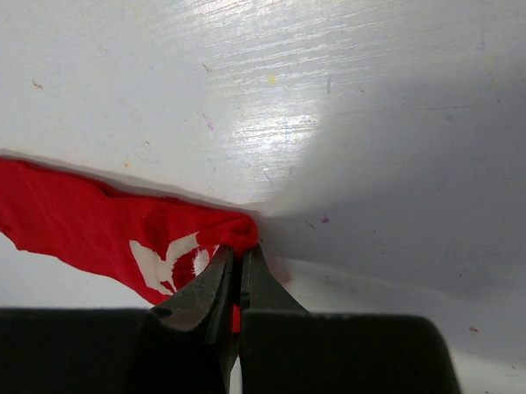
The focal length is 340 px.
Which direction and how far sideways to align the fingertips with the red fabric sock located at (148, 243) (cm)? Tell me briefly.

I'd say 4.7 cm left.

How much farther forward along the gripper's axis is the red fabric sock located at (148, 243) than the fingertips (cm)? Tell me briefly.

1.3 cm more.

